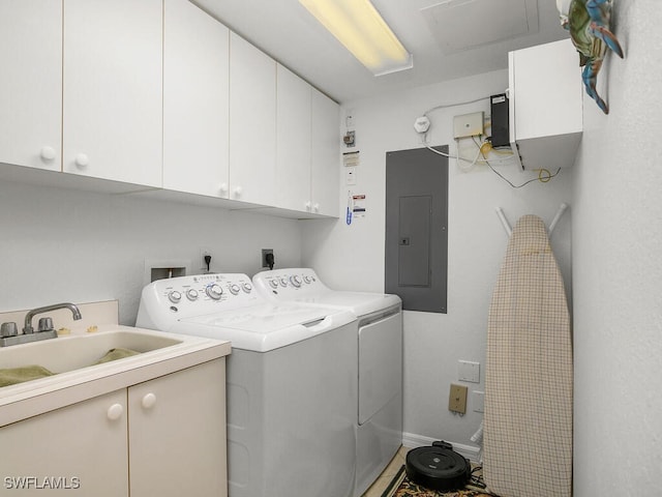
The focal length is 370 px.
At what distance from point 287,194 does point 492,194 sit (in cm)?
124

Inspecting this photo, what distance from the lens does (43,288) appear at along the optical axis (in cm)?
141

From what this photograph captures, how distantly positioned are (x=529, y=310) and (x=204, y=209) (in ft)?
6.00

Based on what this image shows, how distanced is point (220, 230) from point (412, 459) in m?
1.70

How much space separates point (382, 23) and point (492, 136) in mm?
815

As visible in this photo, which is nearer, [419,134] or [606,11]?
[606,11]

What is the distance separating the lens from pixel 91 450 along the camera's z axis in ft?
3.08

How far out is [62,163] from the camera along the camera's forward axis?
1.15 metres

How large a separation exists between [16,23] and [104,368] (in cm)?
99

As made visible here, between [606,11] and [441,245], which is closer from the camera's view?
[606,11]

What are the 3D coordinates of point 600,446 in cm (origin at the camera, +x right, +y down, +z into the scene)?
(67, 49, 92)

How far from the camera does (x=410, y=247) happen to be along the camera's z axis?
250 centimetres

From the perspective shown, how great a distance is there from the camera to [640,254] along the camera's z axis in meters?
0.56

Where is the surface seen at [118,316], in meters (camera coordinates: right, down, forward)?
(-0.94, 0.30, 1.65)

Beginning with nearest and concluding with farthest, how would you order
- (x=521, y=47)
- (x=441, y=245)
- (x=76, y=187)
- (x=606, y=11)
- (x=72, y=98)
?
(x=606, y=11) → (x=72, y=98) → (x=76, y=187) → (x=521, y=47) → (x=441, y=245)

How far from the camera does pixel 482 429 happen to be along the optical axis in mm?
2158

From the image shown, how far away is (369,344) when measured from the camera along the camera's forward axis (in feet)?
6.55

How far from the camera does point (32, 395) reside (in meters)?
0.83

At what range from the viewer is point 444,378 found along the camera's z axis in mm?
2391

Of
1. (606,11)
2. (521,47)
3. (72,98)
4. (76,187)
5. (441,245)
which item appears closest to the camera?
(606,11)

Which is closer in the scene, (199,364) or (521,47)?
(199,364)

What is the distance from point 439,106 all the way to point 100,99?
6.31 ft

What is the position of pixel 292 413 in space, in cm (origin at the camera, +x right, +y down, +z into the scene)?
(-14, 61, 139)
